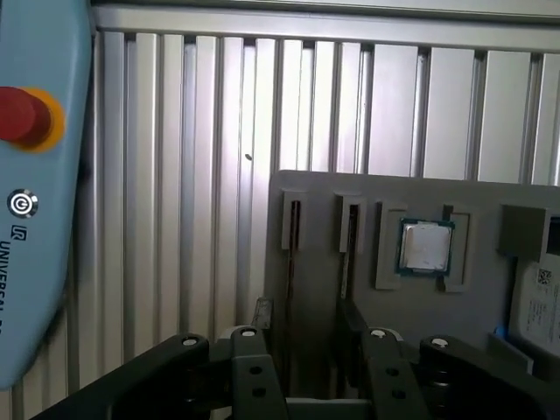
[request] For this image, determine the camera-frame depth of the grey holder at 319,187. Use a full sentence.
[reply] The grey holder at 319,187 appears at a camera distance of 23.1 centimetres.
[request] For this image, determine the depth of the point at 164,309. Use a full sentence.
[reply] The point at 164,309 appears at a camera distance of 24.3 centimetres.
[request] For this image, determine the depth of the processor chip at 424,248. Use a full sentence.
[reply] The processor chip at 424,248 appears at a camera distance of 22.5 centimetres.
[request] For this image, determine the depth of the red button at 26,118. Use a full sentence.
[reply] The red button at 26,118 appears at a camera distance of 18.0 centimetres.
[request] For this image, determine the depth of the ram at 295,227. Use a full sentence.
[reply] The ram at 295,227 appears at a camera distance of 21.7 centimetres.
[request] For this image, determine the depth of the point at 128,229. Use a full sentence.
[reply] The point at 128,229 appears at a camera distance of 23.9 centimetres.
